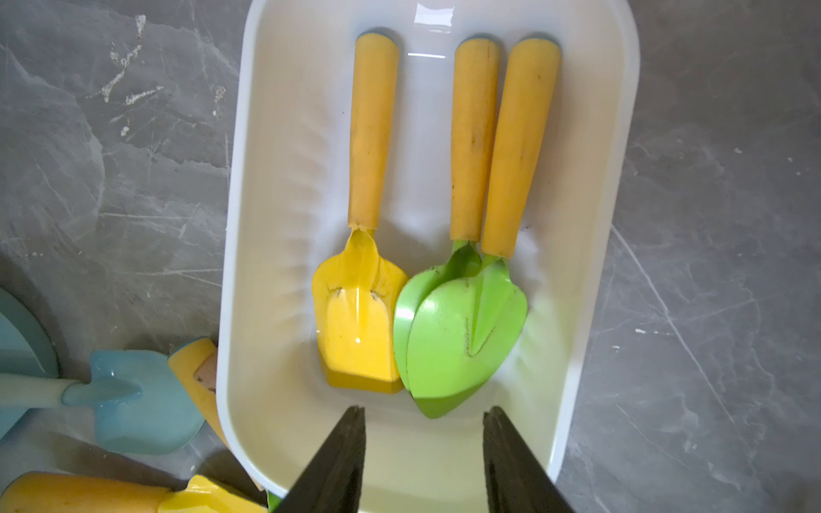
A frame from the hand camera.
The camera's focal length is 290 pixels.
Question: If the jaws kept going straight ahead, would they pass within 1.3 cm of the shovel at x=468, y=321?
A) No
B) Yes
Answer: A

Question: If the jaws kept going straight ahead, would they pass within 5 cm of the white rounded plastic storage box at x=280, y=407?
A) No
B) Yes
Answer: A

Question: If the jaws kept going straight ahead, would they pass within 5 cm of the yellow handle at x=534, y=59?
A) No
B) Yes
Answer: A

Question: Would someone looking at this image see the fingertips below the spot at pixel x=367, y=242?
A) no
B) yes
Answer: B

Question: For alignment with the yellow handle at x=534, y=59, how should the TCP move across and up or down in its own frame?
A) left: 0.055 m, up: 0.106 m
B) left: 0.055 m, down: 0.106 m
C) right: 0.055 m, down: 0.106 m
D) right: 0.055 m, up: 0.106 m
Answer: D

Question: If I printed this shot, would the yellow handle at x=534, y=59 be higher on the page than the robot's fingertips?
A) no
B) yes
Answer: B

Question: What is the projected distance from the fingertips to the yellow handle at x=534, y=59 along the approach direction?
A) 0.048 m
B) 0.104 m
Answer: B

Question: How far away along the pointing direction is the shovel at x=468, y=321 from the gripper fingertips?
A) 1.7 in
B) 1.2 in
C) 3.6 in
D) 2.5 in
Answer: D

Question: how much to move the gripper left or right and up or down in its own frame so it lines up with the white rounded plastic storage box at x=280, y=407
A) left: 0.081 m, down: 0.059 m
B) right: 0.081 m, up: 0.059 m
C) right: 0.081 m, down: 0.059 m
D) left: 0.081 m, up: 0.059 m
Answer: A

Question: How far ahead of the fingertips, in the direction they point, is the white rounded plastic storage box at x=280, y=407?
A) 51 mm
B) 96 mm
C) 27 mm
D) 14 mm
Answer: A

